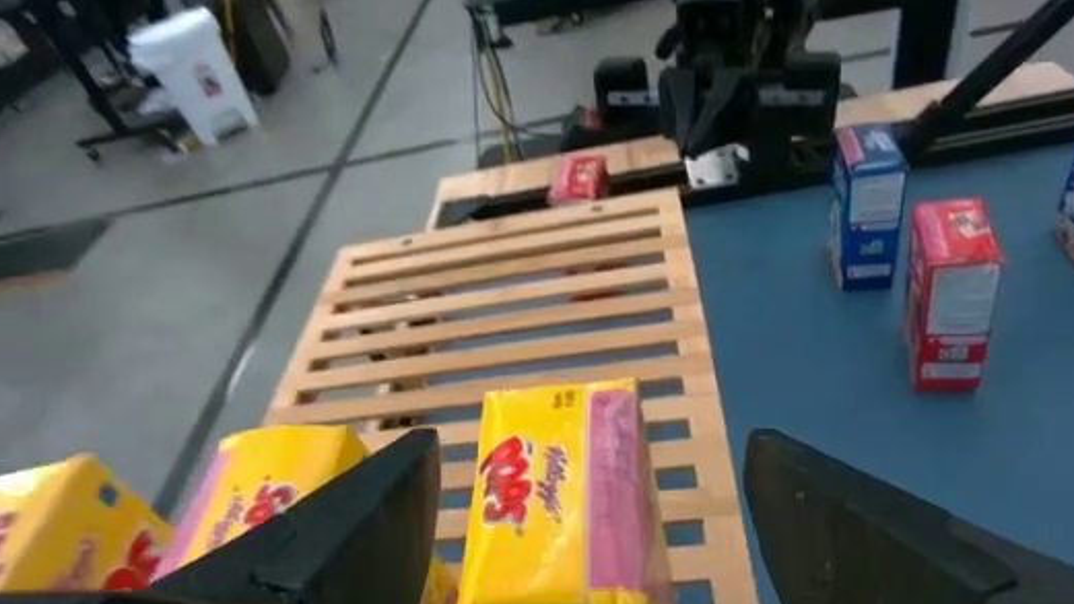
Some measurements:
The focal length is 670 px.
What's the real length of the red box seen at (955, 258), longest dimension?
13.3 cm.

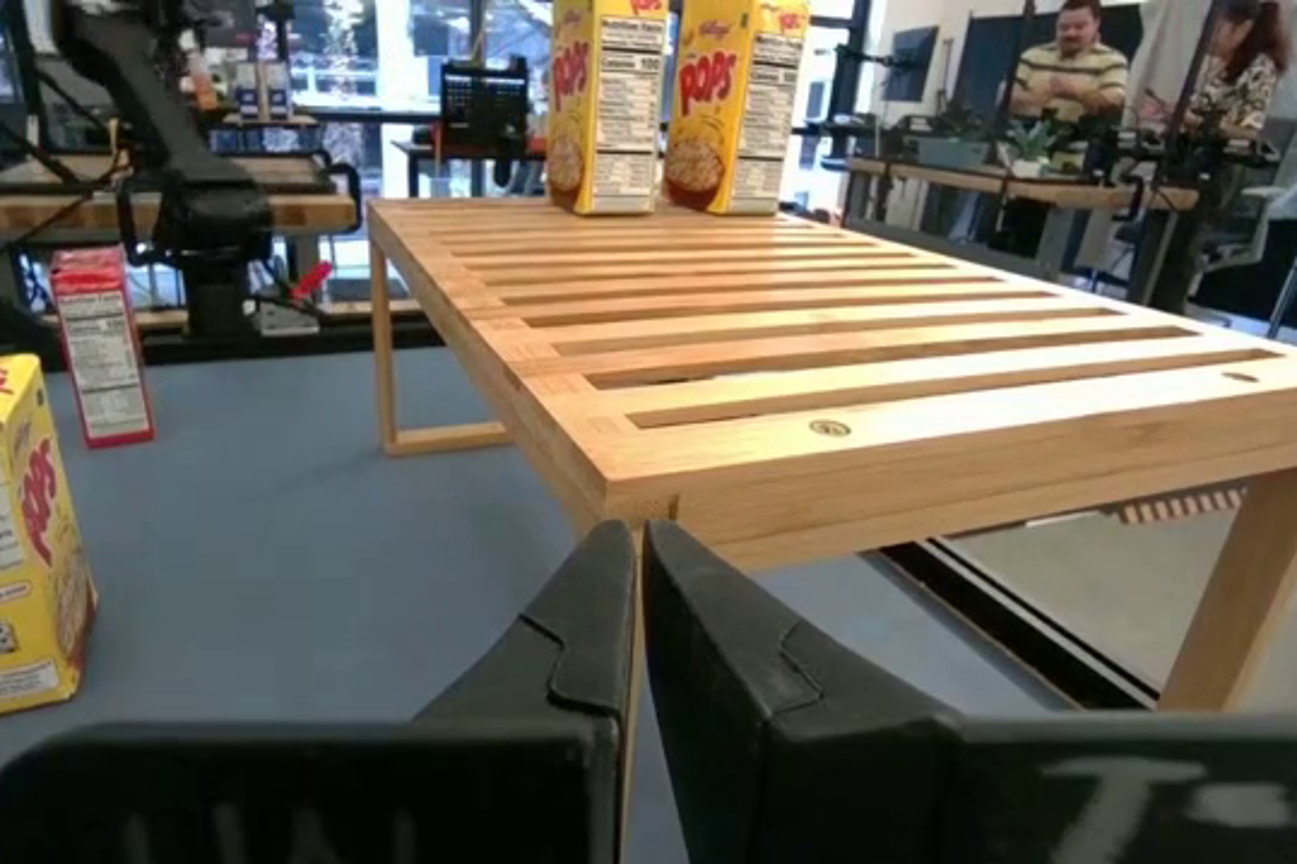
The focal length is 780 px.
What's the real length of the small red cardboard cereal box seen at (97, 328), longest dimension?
13.2 cm.

